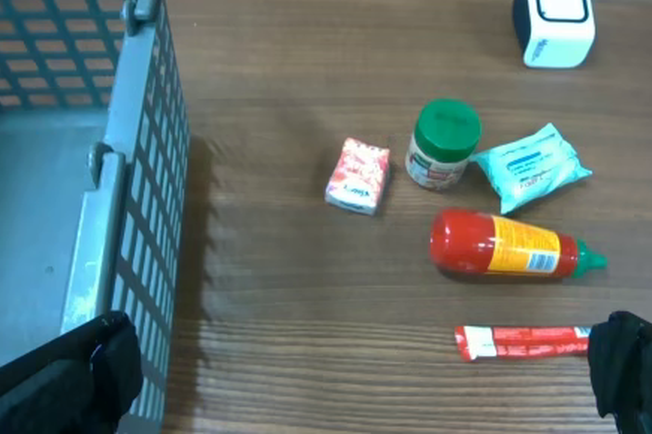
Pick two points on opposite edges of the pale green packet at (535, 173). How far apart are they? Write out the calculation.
Actual size: about 7.0 cm
Endpoints: (519, 139), (545, 195)
Size in the image = sqrt((545 - 519)^2 + (195 - 139)^2) = 62 px
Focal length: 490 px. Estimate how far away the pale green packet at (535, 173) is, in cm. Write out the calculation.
Depth = focal length * actual size / size in the image = 490 * 7.0 / 62 = 55.3 cm
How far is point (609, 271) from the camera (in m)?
0.515
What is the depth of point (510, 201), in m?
0.525
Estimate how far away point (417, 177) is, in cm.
53.0
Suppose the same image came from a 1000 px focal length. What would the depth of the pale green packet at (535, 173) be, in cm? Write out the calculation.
Depth = focal length * actual size / size in the image = 1000 * 7.0 / 62 = 112.9 cm
